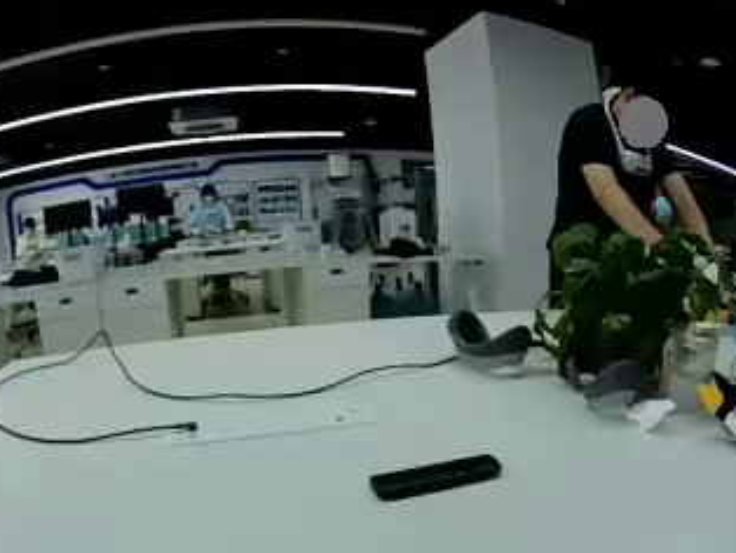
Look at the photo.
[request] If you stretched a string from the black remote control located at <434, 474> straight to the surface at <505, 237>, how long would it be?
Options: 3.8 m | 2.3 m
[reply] 2.3 m
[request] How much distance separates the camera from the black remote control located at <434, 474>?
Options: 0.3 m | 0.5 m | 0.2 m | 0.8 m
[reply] 0.5 m
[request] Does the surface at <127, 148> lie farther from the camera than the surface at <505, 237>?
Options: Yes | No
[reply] Yes
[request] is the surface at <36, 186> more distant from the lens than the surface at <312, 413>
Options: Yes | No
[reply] Yes
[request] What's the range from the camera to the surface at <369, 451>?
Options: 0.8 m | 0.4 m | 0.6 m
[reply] 0.6 m
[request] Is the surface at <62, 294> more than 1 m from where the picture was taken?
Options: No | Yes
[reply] Yes
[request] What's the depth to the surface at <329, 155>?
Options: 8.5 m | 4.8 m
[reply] 4.8 m
